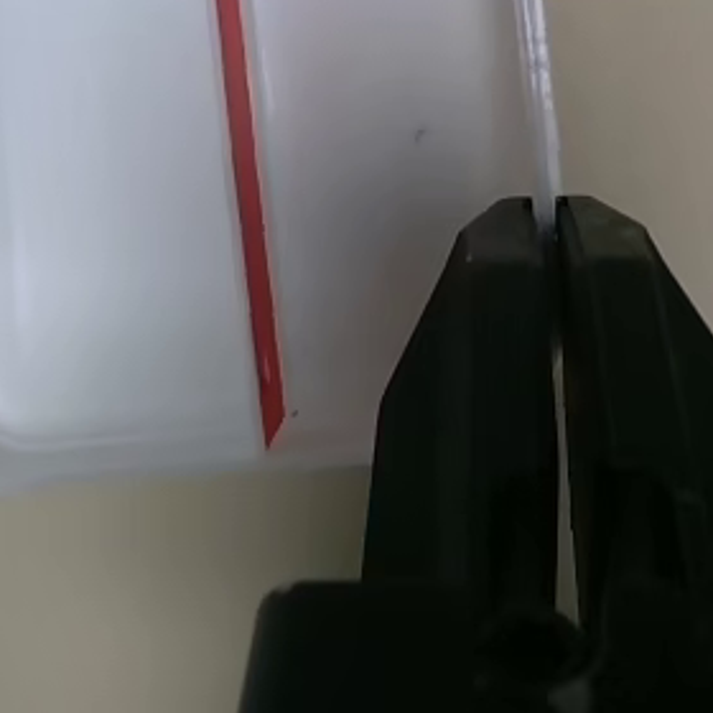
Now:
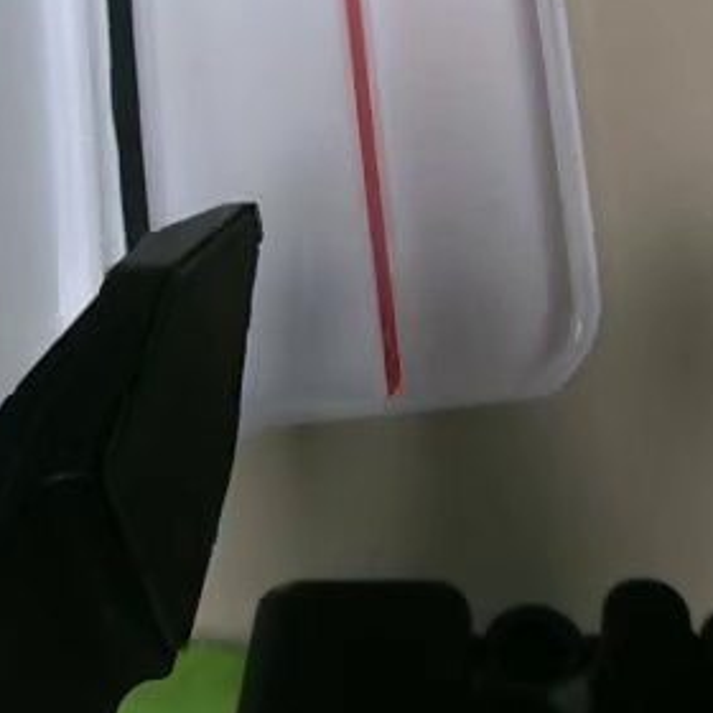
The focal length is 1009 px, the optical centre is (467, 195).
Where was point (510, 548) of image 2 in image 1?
out of view
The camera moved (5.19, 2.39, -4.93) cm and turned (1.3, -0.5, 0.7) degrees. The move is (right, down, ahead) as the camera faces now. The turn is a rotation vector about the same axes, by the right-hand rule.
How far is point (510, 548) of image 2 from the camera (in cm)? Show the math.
Same point in image 1: out of view, so can't triangulate
Depth ≈ 17.6 cm
